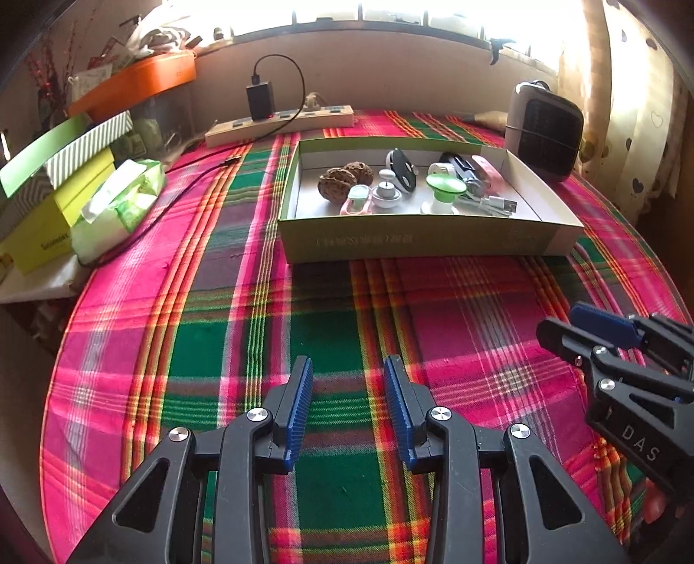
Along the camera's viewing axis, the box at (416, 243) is 6.4 inches out.
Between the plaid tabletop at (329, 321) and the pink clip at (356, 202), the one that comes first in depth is the plaid tabletop.
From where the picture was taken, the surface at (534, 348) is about 5.1 inches away.
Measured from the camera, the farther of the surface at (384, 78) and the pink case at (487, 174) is the surface at (384, 78).
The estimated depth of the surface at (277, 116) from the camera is 14.4 inches.
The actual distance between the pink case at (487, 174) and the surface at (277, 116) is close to 13.7 inches.
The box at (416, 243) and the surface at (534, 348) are 3.9 inches apart.
